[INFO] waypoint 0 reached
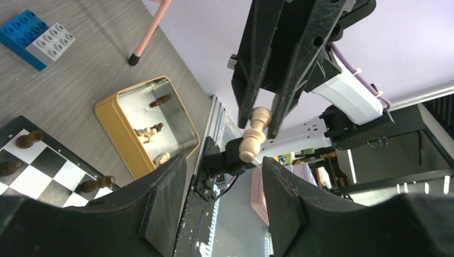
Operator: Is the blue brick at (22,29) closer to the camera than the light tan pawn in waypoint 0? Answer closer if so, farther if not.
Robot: Farther.
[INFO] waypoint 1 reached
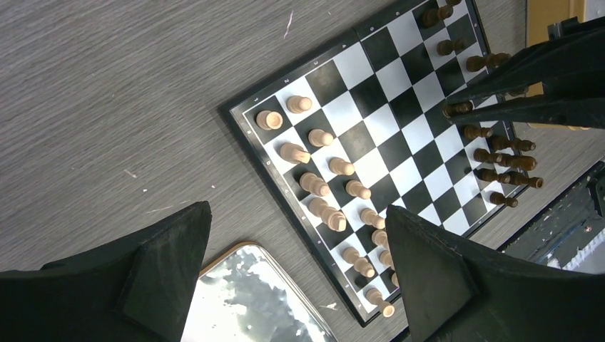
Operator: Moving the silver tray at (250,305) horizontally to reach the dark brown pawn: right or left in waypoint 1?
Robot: Right.
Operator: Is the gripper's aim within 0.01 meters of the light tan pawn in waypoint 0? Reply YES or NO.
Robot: NO.
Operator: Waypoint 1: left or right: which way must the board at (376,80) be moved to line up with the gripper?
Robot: Left.
